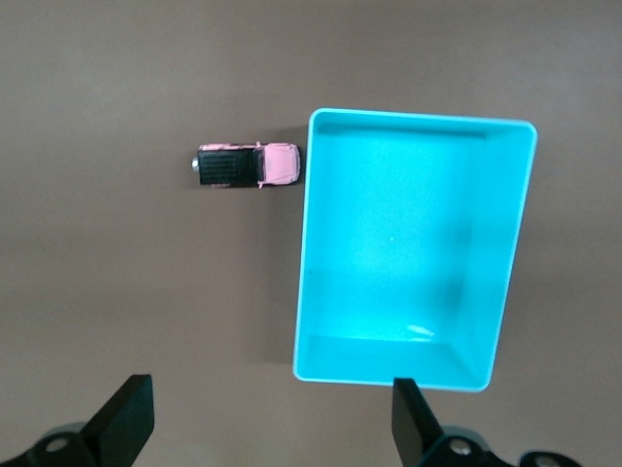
The distance between the lens and pixel (561, 276) is twenty-one inches.
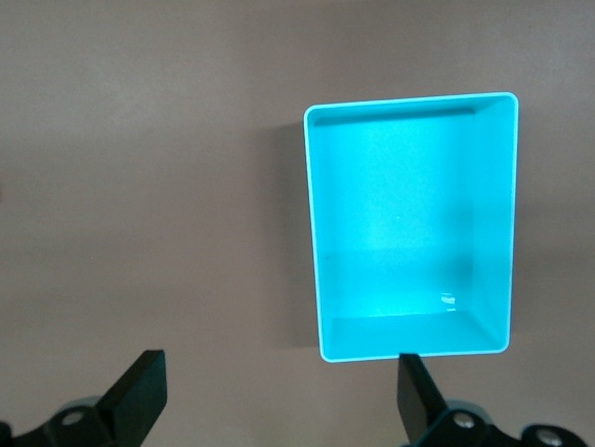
The distance between the lens and pixel (347, 289) is twenty-two inches.
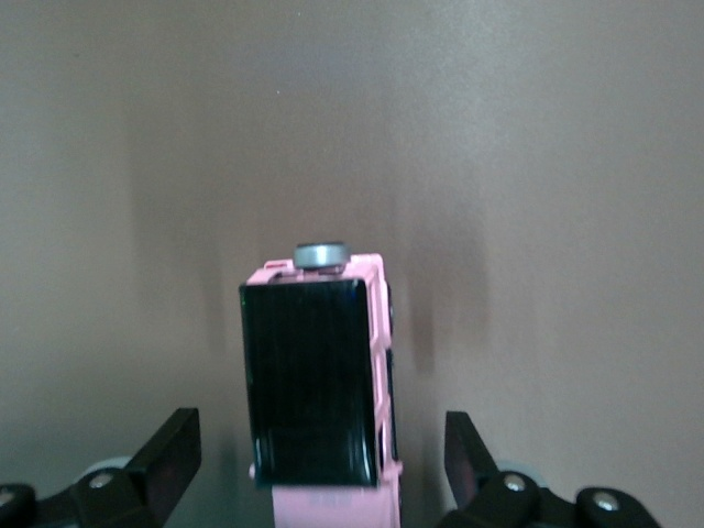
The distance between the lens and pixel (63, 345) is seven inches.
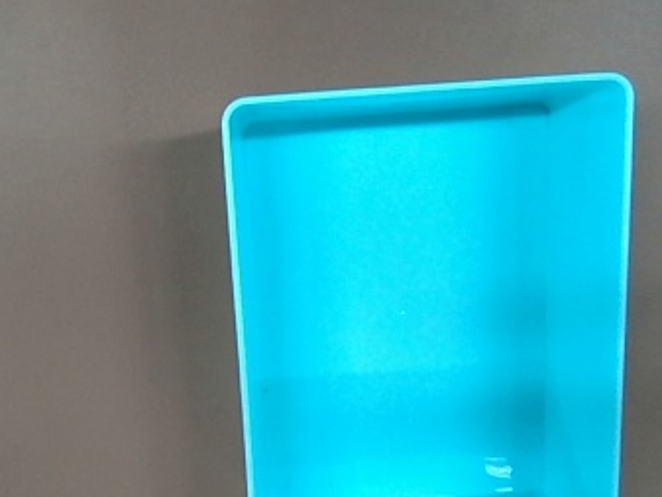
The distance between the lens and pixel (120, 124) is twenty inches.
